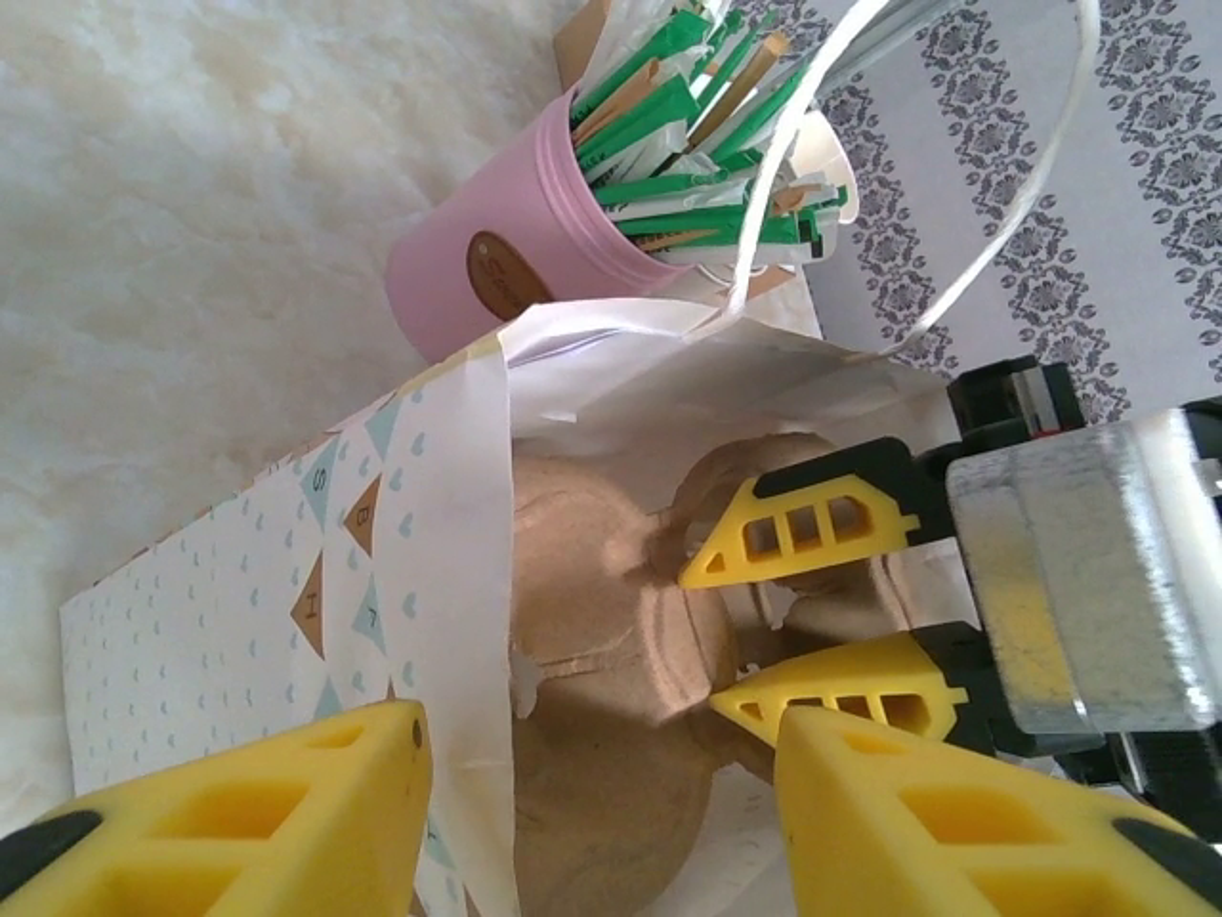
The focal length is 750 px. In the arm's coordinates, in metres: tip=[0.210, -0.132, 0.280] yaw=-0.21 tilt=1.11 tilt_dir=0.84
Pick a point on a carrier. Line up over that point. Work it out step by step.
Carrier: pixel (611, 631)
Spot straight below the gripper: (73, 783)
Error right in the picture ≈ 0.070 m
Error up in the picture ≈ 0.035 m
Picture right, in the arm's axes = (cos(yaw), sin(yaw)) = (cos(-0.21), sin(-0.21)) = (0.978, -0.208)
Picture up, in the arm's axes = (-sin(yaw), cos(yaw)) = (0.208, 0.978)
Move = error right × picture right + error up × picture up = 0.070 × (0.978, -0.208) + 0.035 × (0.208, 0.978) = (0.076, 0.020) m
Goal = tip + move = (0.210, -0.132) + (0.076, 0.020) = (0.286, -0.112) m
Length of the move = √(0.076² + 0.020²) = 0.079 m
Lined up before the move (within 0.02 m)? 0.079 ≥ 0.02, so no
